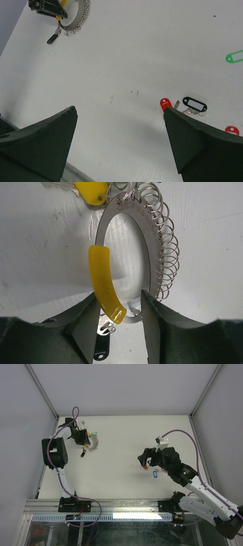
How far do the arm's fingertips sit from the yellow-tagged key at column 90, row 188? 3.7 inches
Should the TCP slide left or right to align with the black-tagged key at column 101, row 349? left
